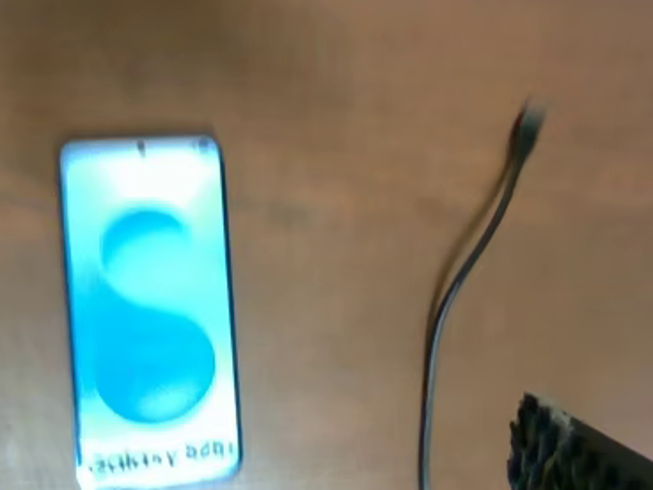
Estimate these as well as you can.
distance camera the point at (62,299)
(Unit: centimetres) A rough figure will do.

Approx. 25 centimetres.

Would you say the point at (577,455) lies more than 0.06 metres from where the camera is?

Yes.

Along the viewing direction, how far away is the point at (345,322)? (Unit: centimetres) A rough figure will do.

Approx. 30 centimetres.

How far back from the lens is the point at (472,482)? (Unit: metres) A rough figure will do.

Approx. 0.33 metres.

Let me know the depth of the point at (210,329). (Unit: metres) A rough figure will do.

Approx. 0.26 metres.

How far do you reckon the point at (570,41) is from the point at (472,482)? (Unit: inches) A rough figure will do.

Approx. 10 inches.

